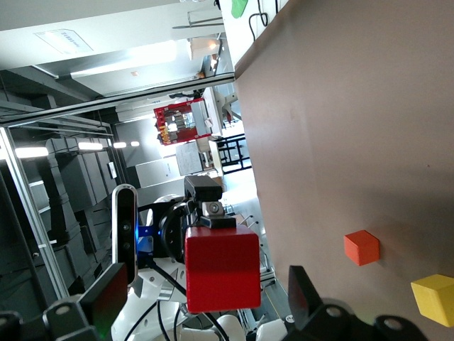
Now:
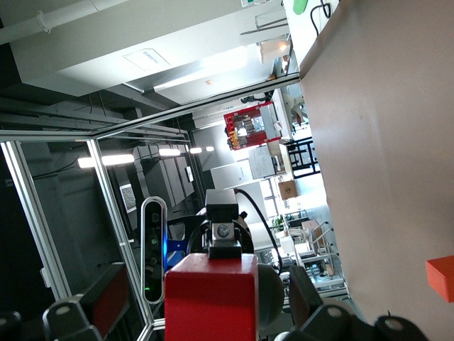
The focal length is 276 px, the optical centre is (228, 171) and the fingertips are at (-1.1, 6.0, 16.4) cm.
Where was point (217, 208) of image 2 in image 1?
[204, 190]
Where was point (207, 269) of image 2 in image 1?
[215, 235]
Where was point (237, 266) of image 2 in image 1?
[235, 232]
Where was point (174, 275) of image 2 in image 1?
[194, 240]
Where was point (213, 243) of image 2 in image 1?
[208, 218]
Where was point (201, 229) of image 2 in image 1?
[174, 213]
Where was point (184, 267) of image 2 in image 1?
[197, 234]
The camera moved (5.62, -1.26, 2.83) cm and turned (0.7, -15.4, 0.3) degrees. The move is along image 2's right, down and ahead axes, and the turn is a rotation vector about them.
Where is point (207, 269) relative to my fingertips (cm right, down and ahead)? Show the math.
Same point in image 1: (215, 235)
Lens distortion: small
Without the rotation = (215, 235) rotated by (-0.7, 15.4, -0.3) degrees = (291, 240)
Parallax in x = 291 - 207 = 84 px
Pixels from centre = 291 - 228 = 63 px
Depth = (focal length * move right - pixels from centre * move ahead) / parallax = (276 * 5.62 - 63 * 2.83) / 84 = (1551.12 - 178.29) / 84 = 1372.83 / 84 = 16.3 cm
Right of the camera = (x - centre x) * depth / focal length = (207 - 228) * 16.3 / 276 = -1.2 cm
Down from the camera = (y - centre y) * depth / focal length = (269 - 171) * 16.3 / 276 = 5.8 cm
Offset = (right, down, depth) - fingertips = (-1.2, 5.8, 16.3) - (-1.1, 6.0, 16.4) = (-0.1, -0.2, -0.1) cm
If I closed now, would that point be between the fingertips? yes
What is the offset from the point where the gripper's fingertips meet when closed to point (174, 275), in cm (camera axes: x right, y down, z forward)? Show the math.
Same point in image 1: (194, 240)
Lens distortion: small
Without the rotation = (194, 240) rotated by (-0.7, 15.4, -0.3) degrees = (269, 244)
Parallax in x = 269 - 174 = 95 px
Pixels from centre = 269 - 228 = 41 px
Depth = (focal length * move right - pixels from centre * move ahead) / parallax = (276 * 5.62 - 41 * 2.83) / 95 = (1551.12 - 116.03) / 95 = 1435.09 / 95 = 15.1 cm
Right of the camera = (x - centre x) * depth / focal length = (174 - 228) * 15.1 / 276 = -3.0 cm
Down from the camera = (y - centre y) * depth / focal length = (275 - 171) * 15.1 / 276 = 5.7 cm
Offset = (right, down, depth) - fingertips = (-3.0, 5.7, 15.1) - (-1.1, 6.0, 16.4) = (-1.9, -0.3, -1.3) cm
If I closed now, would that point be between the fingertips? yes
